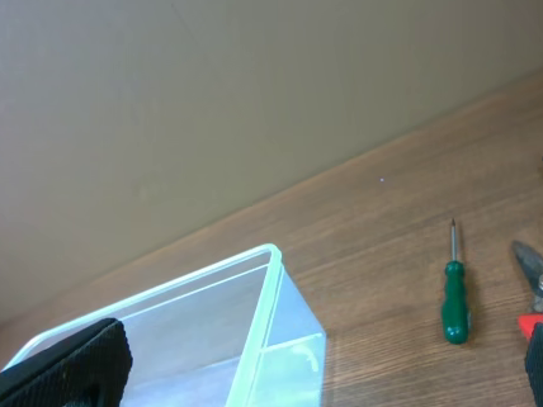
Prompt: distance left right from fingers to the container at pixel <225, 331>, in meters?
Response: left 0.097 meters

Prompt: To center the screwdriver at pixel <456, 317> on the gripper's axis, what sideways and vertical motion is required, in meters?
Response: right 0.086 meters, down 0.127 meters

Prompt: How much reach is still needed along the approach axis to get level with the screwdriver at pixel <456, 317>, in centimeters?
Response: 15.0 centimeters

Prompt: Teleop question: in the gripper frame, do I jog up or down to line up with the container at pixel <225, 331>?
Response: down

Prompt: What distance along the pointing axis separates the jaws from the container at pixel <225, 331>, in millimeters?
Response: 215 millimeters

